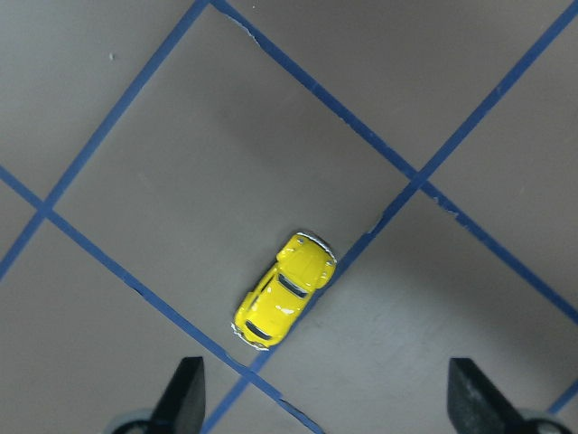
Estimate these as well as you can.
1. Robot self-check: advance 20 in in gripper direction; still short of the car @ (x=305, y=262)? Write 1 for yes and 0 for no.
0
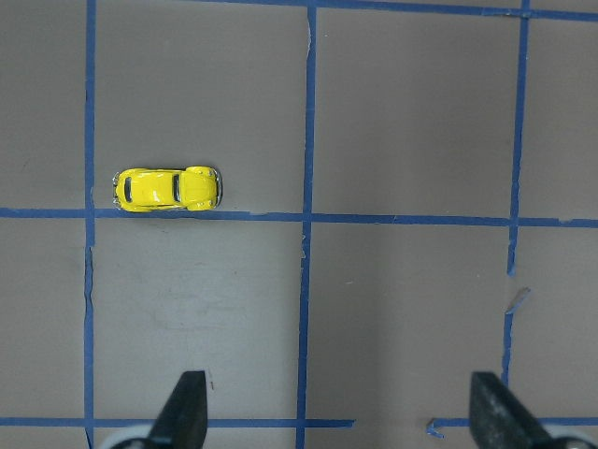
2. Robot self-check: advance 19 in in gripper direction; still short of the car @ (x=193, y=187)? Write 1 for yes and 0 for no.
0
